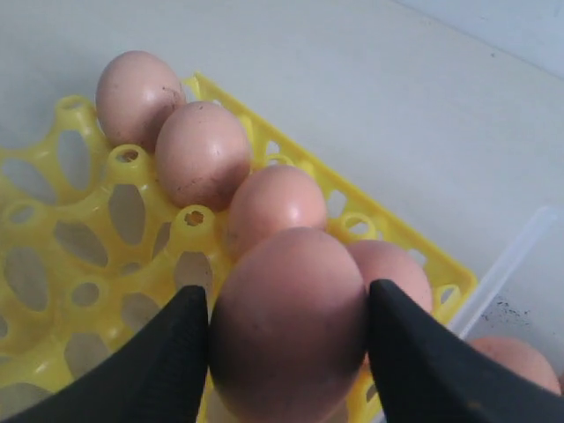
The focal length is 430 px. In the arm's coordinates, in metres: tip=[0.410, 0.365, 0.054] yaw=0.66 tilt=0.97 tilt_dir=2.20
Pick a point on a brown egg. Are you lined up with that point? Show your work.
Brown egg: at (286, 304)
Going straight down, the gripper lands at: (286, 316)
Offset right in the image ≈ -0.001 m
Offset up in the image ≈ -0.005 m, ignoring height (the point only appears above the landing spot because of the viewpoint)
Image right, in the arm's axes = (cos(yaw), sin(yaw)) = (cos(0.66), sin(0.66)) = (0.790, 0.613)
Image up, in the arm's axes = (-sin(yaw), cos(yaw)) = (-0.613, 0.790)
Move = offset right * image right + offset up * image up = -0.001 * (0.790, 0.613) + (-0.005) * (-0.613, 0.790) = (0.002, -0.005) m
Target = tip + move = (0.410, 0.365) + (0.002, -0.005) = (0.412, 0.360) m
Length of the move = sqrt(0.002^2 + (-0.005)^2) = 0.005 m
Lined up (within 0.02 m)? 0.005 < 0.02, so yes
